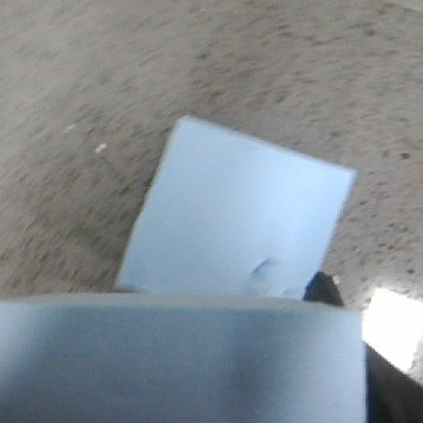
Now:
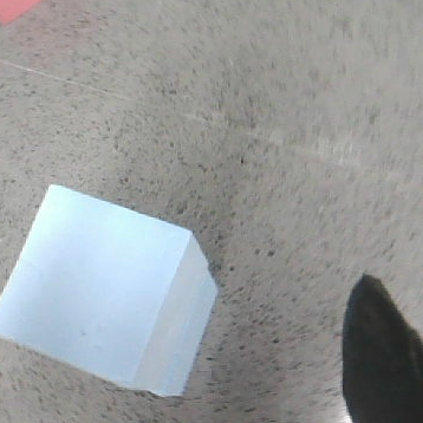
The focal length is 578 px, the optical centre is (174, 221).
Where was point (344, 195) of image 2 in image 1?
out of view
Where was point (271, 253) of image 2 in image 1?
[405, 156]
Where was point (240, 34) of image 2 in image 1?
out of view
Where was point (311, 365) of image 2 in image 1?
out of view
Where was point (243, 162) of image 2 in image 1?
[372, 34]
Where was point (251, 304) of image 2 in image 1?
[376, 222]
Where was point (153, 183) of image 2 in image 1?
[242, 61]
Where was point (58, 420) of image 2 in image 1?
hidden
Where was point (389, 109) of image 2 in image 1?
out of view
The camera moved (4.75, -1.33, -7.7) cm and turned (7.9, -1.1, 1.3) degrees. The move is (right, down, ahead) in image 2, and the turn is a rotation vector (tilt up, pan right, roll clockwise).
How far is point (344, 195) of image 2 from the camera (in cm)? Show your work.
In image 1: out of view, so can't triangulate
Depth ≈ 32.1 cm
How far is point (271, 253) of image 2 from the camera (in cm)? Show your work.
In image 1: (405, 156)
Lens distortion: small
With the camera's turn undone = (405, 156) rotated by (-7.9, 1.1, -1.3) degrees = (416, 230)
Shift in x = 416 − 271 = 145 px
Pixels from centre = 416 − 174 = 242 px
Depth = (focal length × move right − pixels from centre × move ahead) ÷ shift = (578 × 4.75 − 242 × (-7.7)) ÷ 145 = (2745.5 − (-1863.4)) ÷ 145 = 4608.9 ÷ 145 = 31.8 cm
